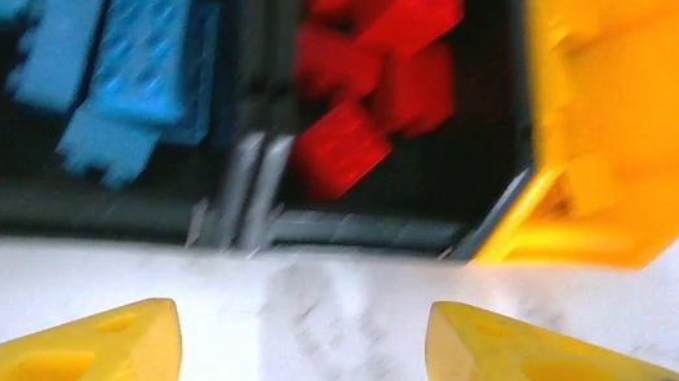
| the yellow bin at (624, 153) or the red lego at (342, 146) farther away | the yellow bin |
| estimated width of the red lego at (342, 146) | 4.0 cm |
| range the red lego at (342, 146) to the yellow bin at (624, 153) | 18.8 cm |
